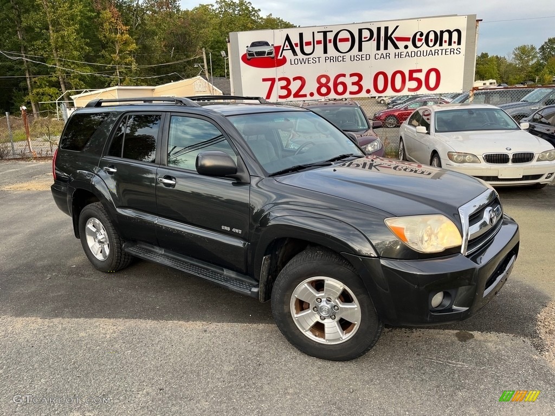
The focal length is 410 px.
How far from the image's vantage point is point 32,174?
1156cm

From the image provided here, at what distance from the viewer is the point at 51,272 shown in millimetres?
4719

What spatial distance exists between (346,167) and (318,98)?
9.21 metres

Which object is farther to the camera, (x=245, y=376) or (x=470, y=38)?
(x=470, y=38)

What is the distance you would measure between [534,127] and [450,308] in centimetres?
848

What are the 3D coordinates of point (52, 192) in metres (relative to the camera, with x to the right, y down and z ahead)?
(-2.78, -0.19, 5.14)

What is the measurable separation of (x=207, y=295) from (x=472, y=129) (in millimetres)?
6205

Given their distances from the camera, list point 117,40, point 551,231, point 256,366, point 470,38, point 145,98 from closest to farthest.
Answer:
point 256,366 < point 145,98 < point 551,231 < point 470,38 < point 117,40

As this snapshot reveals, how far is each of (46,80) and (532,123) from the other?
47.5 metres

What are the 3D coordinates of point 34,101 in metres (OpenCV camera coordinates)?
(-25.52, -11.21, 43.66)

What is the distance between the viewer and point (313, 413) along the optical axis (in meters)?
2.42

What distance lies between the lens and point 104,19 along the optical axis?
48.4m

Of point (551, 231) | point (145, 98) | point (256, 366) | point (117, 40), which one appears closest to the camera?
point (256, 366)

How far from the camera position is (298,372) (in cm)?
279

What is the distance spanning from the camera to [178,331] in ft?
11.0

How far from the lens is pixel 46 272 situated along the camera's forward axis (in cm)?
470

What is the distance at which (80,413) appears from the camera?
2.48 m

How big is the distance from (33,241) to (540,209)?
7.44 metres

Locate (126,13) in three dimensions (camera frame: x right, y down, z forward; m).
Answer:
(-20.37, -26.20, 55.78)

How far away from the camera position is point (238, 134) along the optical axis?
3.36 meters

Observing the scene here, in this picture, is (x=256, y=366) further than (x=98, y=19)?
No

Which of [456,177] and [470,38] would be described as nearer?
[456,177]

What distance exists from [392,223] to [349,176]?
2.29 ft
